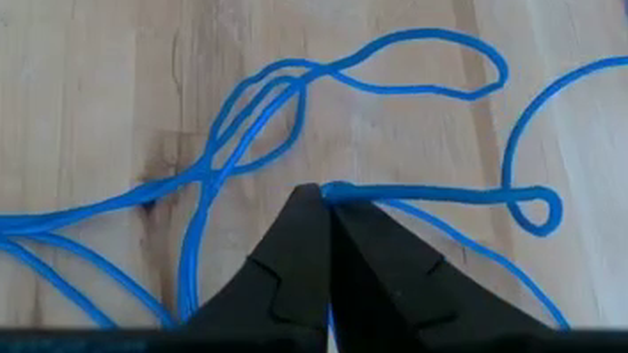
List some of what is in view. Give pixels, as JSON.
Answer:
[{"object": "thin blue cord", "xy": [243, 137]}]

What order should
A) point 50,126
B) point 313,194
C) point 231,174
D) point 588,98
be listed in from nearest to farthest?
point 313,194, point 50,126, point 231,174, point 588,98

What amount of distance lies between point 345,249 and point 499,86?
6.92 inches

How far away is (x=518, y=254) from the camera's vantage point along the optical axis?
21.5cm

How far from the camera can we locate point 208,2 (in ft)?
0.620

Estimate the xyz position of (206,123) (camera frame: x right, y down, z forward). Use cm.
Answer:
(-3.4, -1.7, 17.5)

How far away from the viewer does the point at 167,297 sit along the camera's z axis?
0.509 ft

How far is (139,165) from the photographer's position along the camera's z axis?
0.530ft

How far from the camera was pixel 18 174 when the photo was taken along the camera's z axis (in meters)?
0.146

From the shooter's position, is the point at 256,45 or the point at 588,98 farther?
the point at 588,98

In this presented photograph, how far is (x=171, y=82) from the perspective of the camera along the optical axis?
0.174 m

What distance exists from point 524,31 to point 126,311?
20.4cm

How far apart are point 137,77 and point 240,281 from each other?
0.119 m

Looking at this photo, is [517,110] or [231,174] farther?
[517,110]

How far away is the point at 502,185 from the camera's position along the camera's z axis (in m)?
0.222

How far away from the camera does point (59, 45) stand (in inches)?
6.38

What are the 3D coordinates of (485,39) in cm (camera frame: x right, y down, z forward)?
(7.2, -5.8, 24.3)
